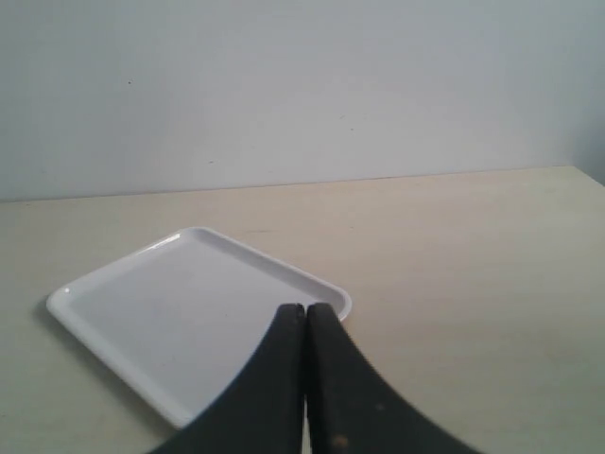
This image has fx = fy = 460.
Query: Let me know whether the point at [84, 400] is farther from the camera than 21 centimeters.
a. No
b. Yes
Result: b
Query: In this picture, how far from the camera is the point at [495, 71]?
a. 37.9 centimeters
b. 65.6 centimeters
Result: b
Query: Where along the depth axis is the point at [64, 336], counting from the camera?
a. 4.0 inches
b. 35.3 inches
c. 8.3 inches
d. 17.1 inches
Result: d
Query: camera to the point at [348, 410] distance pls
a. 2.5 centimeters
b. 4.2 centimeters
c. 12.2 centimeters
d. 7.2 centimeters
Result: d
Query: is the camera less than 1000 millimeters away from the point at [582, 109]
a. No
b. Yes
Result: b
